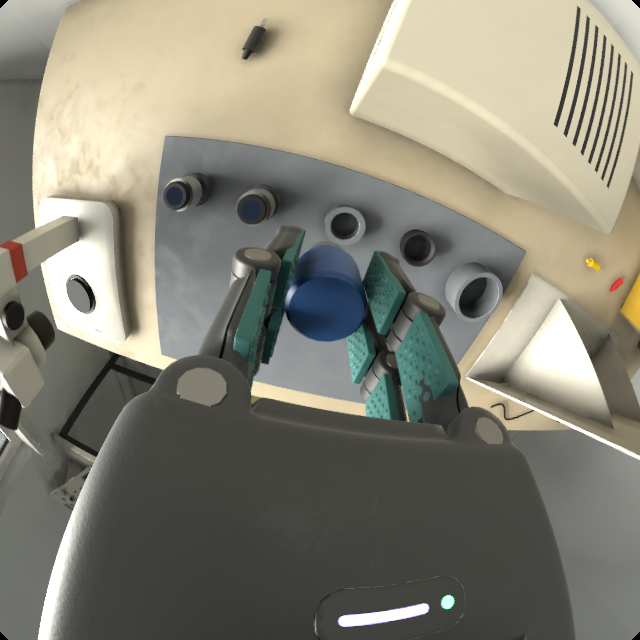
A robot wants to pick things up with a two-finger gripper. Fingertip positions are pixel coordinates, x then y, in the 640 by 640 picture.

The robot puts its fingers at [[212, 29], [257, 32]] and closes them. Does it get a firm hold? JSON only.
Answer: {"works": false, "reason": "finger_hits_object"}

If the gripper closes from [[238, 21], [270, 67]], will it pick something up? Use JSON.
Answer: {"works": true}

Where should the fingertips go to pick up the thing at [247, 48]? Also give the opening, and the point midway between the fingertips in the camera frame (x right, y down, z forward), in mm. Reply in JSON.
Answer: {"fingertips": [[240, 36], [272, 43]], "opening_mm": 35, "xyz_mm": [-61, -266, 150]}

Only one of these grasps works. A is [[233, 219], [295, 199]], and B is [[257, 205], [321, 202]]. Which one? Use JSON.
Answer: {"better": "A", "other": "finger_hits_object"}

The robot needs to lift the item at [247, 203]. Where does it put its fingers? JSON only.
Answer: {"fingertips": [[246, 180], [277, 225]]}

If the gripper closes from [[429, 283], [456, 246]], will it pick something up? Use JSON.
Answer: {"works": false, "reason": "misses"}

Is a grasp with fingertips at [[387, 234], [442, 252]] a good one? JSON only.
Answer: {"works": true}

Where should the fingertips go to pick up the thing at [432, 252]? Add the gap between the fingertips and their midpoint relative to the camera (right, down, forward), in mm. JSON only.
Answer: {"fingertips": [[396, 264], [434, 226]], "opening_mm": 60, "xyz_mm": [101, -79, 266]}

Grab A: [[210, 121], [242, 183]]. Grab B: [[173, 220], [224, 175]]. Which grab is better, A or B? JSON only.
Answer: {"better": "B", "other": "misses"}

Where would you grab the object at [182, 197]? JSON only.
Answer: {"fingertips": [[187, 165], [198, 215]]}

